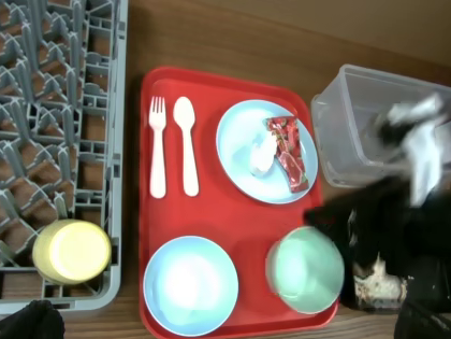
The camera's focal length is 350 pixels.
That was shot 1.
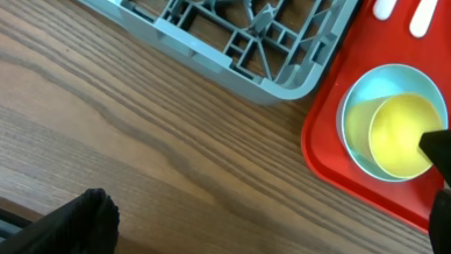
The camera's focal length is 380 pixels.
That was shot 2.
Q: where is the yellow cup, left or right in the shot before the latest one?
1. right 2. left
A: 2
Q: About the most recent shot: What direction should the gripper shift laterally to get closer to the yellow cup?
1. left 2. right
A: 2
